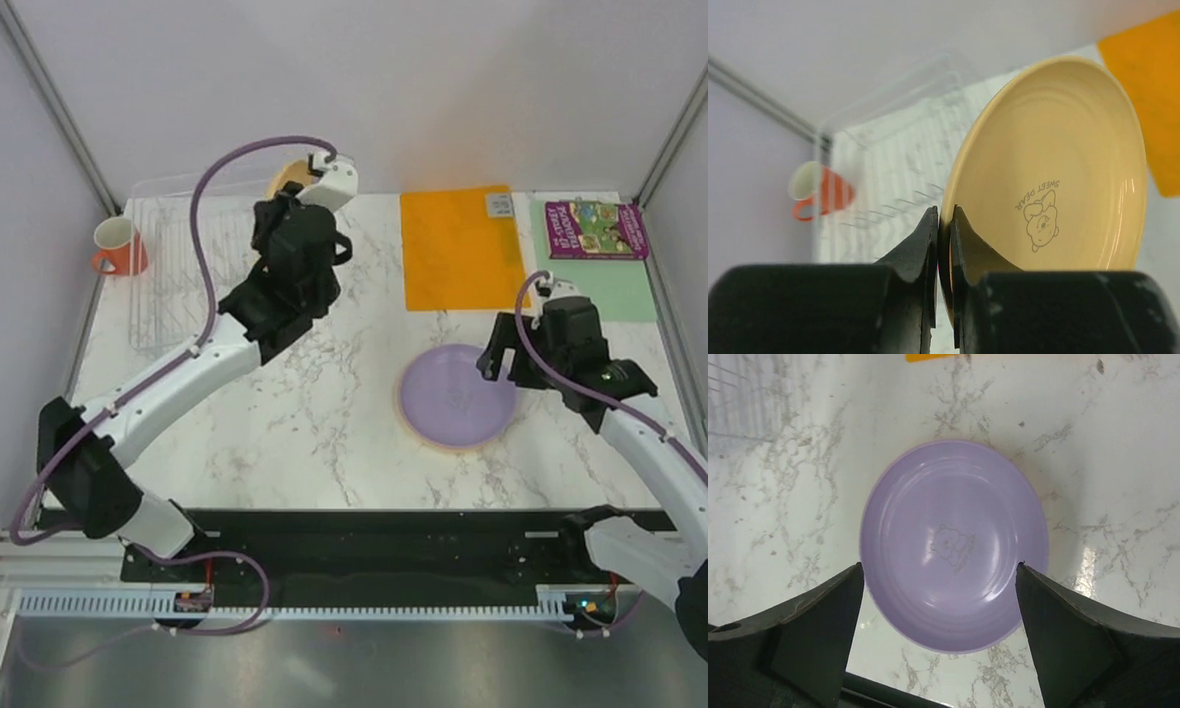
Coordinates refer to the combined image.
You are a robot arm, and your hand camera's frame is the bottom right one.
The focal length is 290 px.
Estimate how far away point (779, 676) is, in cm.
7.3
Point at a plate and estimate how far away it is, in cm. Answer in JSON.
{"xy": [954, 546], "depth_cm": 31.1}
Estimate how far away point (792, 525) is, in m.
0.403
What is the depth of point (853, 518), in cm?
36.2
